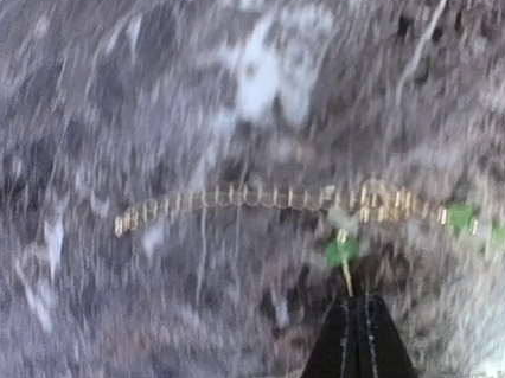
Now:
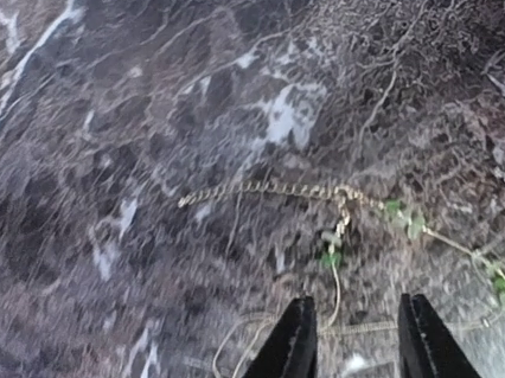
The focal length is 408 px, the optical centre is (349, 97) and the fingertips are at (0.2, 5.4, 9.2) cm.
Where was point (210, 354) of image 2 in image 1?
out of view
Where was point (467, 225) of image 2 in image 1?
out of view
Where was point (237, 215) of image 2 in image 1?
[205, 242]
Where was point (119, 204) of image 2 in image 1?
[41, 228]
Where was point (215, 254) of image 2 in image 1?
[180, 300]
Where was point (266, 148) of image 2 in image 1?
[237, 130]
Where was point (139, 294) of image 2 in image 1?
[91, 352]
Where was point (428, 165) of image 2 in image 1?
out of view
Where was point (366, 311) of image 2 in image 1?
[422, 369]
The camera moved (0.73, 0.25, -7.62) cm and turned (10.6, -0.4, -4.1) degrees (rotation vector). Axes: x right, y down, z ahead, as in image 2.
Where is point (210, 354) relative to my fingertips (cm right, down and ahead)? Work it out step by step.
Same point in image 1: out of view, so can't triangulate
Depth: about 14.9 cm
Right of the camera: about -6.2 cm
Down from the camera: about 11.4 cm
From the fingertips = (right, down, depth) - fingertips = (-6.2, 11.4, 14.9) - (0.2, 5.4, 9.2) = (-6.4, 6.0, 5.7) cm
Between the fingers? no
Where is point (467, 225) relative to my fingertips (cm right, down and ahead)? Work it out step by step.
Same point in image 1: out of view, so can't triangulate
Depth: about 16.2 cm
Right of the camera: about 5.0 cm
Down from the camera: about 5.4 cm
From the fingertips = (right, down, depth) - fingertips = (5.0, 5.4, 16.2) - (0.2, 5.4, 9.2) = (4.8, 0.0, 7.0) cm
Between the fingers? no
